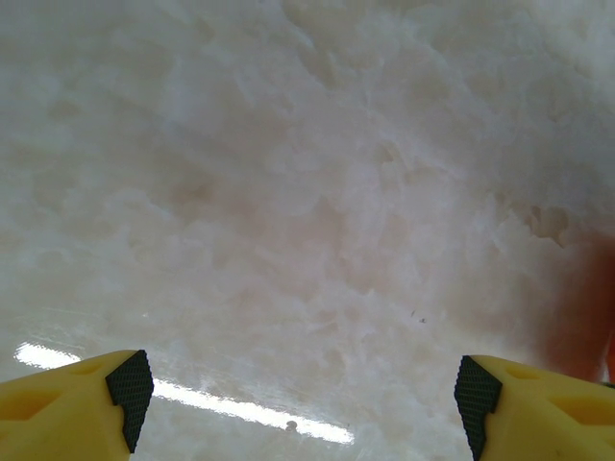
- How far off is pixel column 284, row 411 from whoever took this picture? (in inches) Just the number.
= 8.6
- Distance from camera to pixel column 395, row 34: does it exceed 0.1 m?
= Yep.
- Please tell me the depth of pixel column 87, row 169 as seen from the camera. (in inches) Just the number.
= 7.1
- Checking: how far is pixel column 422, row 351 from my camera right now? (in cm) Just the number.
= 24.9
